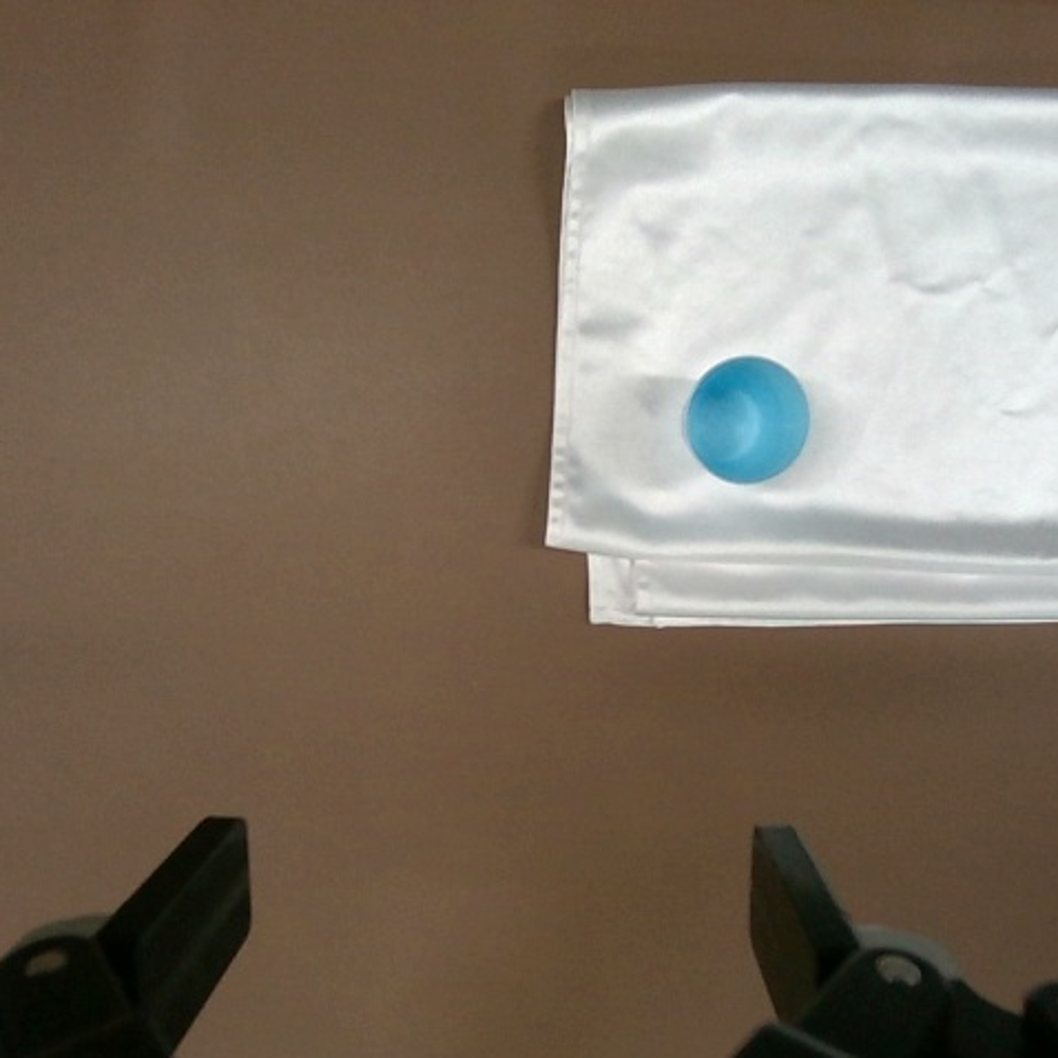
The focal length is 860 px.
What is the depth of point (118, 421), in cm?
59.5
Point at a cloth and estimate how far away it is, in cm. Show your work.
Position in the image: (948, 335)
Opposite edges: (900, 89), (900, 623)
Span in pixels = 623 - 89 = 534 px
Physical span ~ 35.8 cm
Distance = focal length * physical span / span in pixels = 860 * 35.8 / 534 = 57.7 cm
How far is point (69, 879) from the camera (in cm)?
62.7
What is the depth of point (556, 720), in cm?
61.4
